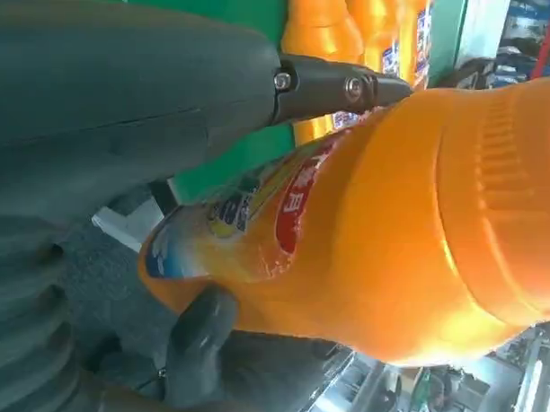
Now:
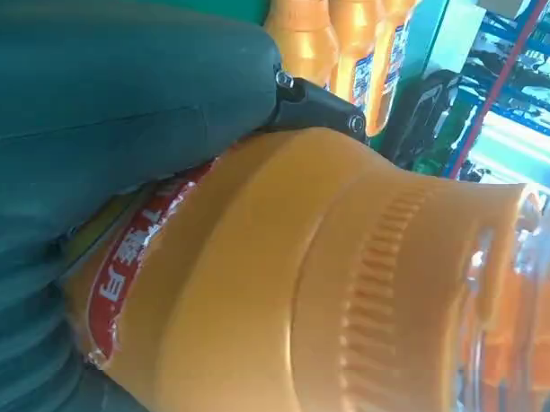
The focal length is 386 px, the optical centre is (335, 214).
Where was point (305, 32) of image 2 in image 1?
[324, 27]
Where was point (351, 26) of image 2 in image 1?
[371, 16]
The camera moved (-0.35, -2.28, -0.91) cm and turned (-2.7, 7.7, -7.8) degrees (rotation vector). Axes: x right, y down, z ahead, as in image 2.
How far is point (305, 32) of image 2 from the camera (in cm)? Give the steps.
Same point in image 1: (324, 27)
Lens distortion: small
With the camera's turn undone = (324, 27) rotated by (2.7, -7.7, 7.8) degrees = (299, -1)
Disparity in y = -1 − 32 = -33 px
Pixels from centre = -1 − 214 = -215 px
Depth = (focal length × move down − pixels from centre × move ahead) / disparity = (386 × (-2.28) − (-215) × (-0.91)) / (-33) = (-880.08 − 195.65) / (-33) = -1075.73 / (-33) = 32.6 cm
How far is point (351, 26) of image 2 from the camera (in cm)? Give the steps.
Same point in image 1: (371, 16)
Lens distortion: small
With the camera's turn undone = (371, 16) rotated by (2.7, -7.7, 7.8) degrees = (348, -2)
Disparity in y = -2 − 26 = -28 px
Pixels from centre = -2 − 214 = -216 px
Depth = (focal length × move down − pixels from centre × move ahead) / disparity = (386 × (-2.28) − (-216) × (-0.91)) / (-28) = (-880.08 − 196.56) / (-28) = -1076.64 / (-28) = 38.5 cm
